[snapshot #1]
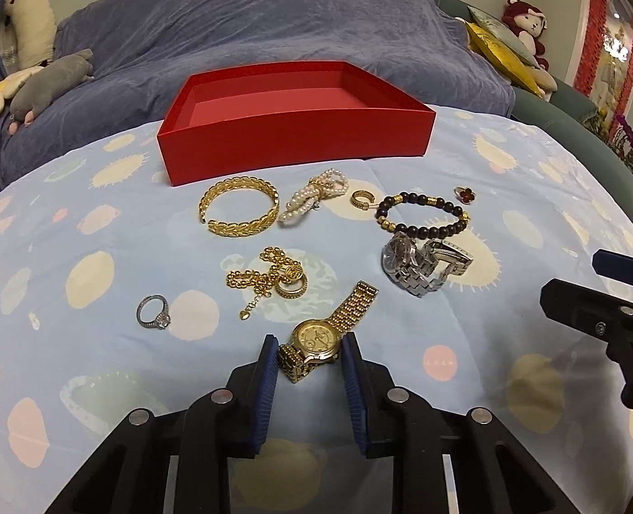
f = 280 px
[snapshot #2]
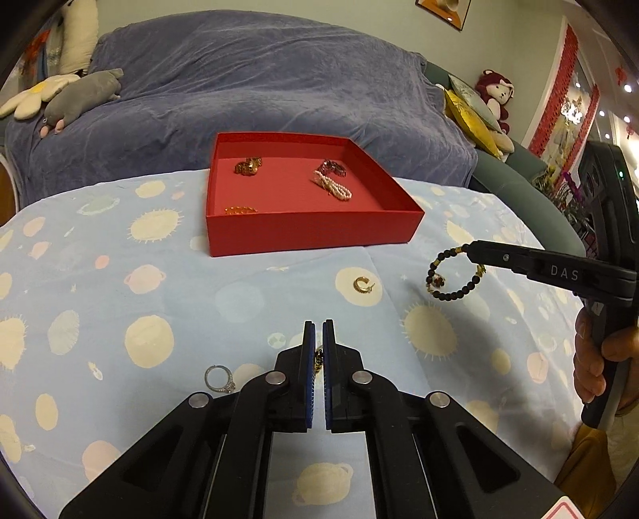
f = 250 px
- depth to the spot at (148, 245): 21.4 centimetres
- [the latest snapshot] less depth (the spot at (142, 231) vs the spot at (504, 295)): the spot at (142, 231)
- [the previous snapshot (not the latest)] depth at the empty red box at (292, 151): 21.9 centimetres
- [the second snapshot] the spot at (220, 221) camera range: 19.9 centimetres
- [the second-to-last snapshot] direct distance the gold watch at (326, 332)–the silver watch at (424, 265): 7.5 centimetres
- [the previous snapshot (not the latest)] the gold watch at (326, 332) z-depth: 12.4 centimetres
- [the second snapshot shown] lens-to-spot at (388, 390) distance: 7.2 centimetres
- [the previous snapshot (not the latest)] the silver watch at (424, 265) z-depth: 15.9 centimetres
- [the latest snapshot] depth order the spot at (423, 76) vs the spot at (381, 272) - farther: the spot at (423, 76)
